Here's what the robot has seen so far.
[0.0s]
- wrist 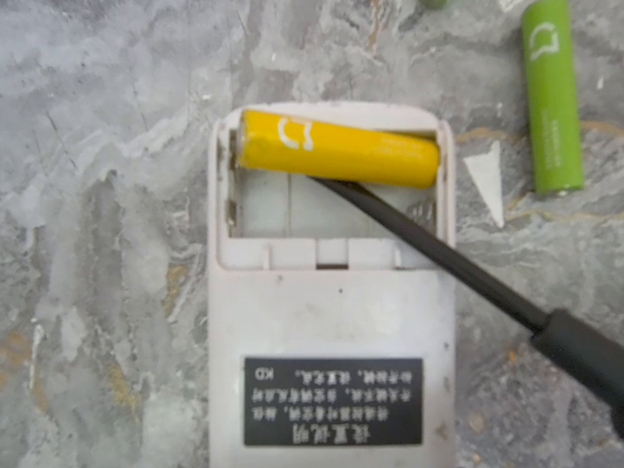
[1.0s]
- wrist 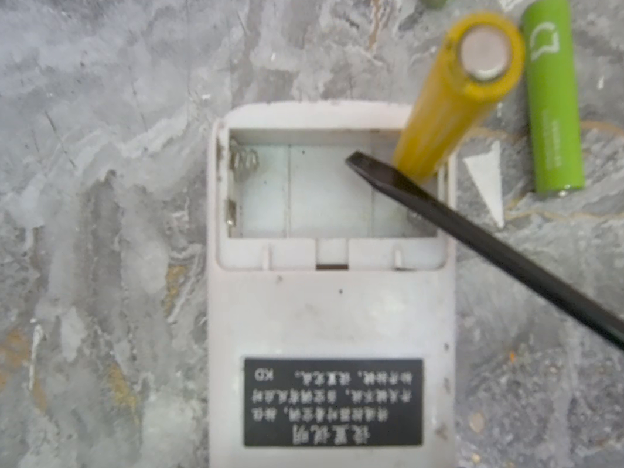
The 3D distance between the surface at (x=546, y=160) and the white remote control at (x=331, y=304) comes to 0.061 metres.
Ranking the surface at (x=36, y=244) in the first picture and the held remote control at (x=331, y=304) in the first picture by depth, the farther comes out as the surface at (x=36, y=244) in the first picture.
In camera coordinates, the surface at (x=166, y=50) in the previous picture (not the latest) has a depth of 0.106 metres.
